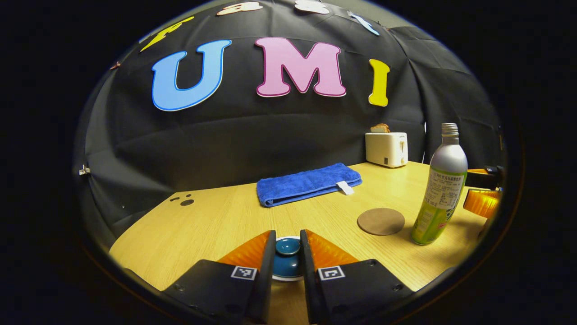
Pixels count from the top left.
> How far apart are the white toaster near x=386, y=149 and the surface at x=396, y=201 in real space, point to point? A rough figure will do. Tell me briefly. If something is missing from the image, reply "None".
13 inches
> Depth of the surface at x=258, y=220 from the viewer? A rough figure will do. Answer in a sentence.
It's 11 inches away.
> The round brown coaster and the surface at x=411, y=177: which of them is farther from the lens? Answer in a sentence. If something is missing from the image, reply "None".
The farther one is the surface at x=411, y=177.
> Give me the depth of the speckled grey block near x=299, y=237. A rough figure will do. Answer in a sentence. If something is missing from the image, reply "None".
None
